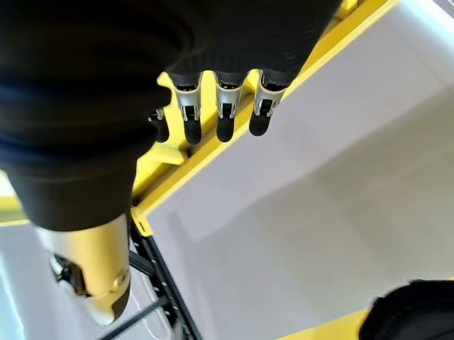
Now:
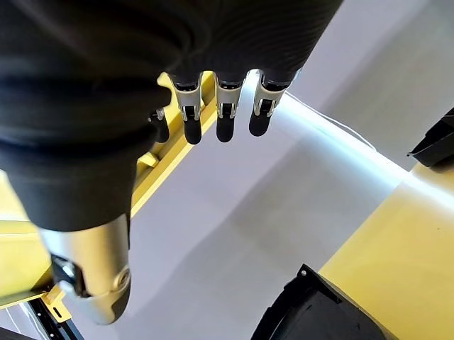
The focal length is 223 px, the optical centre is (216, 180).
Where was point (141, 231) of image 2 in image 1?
[210, 166]
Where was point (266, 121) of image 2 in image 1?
on the gripper
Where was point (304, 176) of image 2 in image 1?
[431, 141]
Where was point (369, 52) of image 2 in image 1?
out of view
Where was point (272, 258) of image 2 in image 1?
[350, 229]
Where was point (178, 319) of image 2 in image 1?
[232, 255]
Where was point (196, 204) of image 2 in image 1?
[274, 150]
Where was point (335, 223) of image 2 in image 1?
[453, 210]
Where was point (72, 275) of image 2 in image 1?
on the gripper
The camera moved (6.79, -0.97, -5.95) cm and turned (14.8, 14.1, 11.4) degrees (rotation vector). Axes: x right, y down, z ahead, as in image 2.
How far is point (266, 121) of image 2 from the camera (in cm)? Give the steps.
Same point in image 1: it moves with the camera, so can't triangulate
Depth ≈ 16.1 cm
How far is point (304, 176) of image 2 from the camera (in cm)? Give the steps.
Same point in image 1: (431, 141)
Lens distortion: small
Corrected for the turn = (431, 141) rotated by (-14.8, -14.1, -11.4) degrees = (336, 172)
Parallax in x = 336 - 304 = 32 px
Pixels from centre = 336 - 216 = 120 px
Depth = (focal length * move right - pixels from centre * move ahead) / parallax = (223 * 6.79 - 120 * (-5.95)) / 32 = (1514.17 - (-714)) / 32 = 2228.17 / 32 = 69.6 cm
